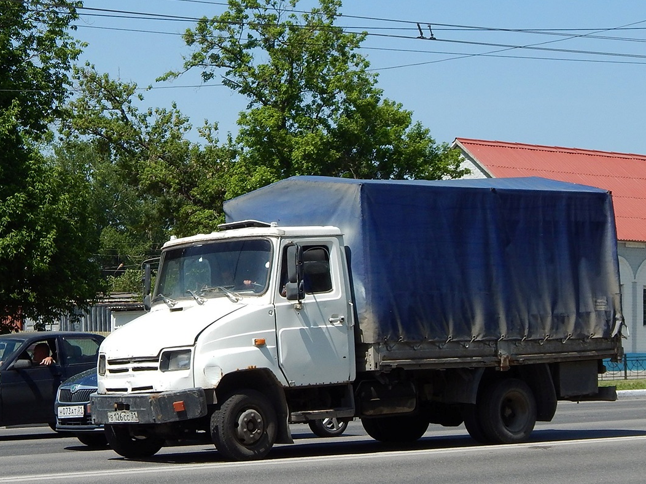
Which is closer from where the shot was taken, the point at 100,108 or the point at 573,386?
the point at 573,386

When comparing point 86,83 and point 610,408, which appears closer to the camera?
point 610,408

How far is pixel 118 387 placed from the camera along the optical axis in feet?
36.5

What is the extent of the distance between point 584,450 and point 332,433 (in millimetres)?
4203

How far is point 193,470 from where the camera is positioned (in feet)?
33.2

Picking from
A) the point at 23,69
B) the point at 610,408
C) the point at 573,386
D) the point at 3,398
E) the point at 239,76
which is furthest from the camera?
the point at 239,76

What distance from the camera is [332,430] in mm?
14935

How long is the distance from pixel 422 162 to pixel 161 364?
2736 cm

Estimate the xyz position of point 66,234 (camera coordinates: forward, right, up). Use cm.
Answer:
(2854, -701, 22)

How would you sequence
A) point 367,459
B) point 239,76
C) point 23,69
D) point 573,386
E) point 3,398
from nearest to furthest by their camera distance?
1. point 367,459
2. point 573,386
3. point 3,398
4. point 23,69
5. point 239,76

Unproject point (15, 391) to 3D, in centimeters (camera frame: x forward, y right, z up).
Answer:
(1622, -477, -233)

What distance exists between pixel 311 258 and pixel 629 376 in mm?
24310

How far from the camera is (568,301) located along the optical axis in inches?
532

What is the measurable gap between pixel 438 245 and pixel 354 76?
24.8 meters

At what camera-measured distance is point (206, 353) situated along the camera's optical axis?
1068cm

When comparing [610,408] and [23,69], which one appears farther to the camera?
[23,69]

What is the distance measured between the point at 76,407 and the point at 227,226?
3574 millimetres

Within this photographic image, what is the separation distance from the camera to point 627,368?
3495 centimetres

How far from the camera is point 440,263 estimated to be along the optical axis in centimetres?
1248

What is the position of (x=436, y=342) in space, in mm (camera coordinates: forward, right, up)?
(12267, 1340, -1185)

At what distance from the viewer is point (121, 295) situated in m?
58.4

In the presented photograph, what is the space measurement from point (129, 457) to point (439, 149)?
91.0 ft

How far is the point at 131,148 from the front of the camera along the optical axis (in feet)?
136
